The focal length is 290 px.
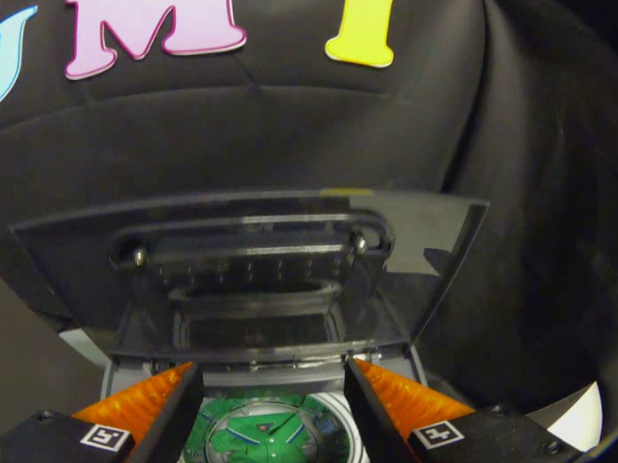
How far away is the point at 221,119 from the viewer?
50.8 cm

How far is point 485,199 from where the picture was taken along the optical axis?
0.627 meters

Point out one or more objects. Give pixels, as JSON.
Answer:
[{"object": "tinted transparent lid", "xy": [252, 267]}, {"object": "green garment", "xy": [269, 454]}]

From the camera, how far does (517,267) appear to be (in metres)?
0.568

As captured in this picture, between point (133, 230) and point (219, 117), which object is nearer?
point (133, 230)

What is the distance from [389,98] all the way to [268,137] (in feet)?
0.938

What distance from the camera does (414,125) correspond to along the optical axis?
612 mm

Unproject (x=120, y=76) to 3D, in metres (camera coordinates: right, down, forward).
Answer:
(-0.336, -0.348, 0.386)

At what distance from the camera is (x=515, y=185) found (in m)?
0.550

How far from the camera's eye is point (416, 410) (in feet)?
0.291

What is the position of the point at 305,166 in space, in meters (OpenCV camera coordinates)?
(-0.005, -0.161, 0.616)

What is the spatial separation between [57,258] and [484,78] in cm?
87.5

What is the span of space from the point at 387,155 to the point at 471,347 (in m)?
0.646

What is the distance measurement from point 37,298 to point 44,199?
50.8cm

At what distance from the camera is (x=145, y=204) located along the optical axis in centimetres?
16.3

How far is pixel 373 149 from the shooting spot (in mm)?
629

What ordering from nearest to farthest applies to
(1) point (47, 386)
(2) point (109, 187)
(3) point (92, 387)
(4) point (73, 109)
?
(1) point (47, 386), (3) point (92, 387), (4) point (73, 109), (2) point (109, 187)

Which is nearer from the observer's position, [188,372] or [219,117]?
[188,372]
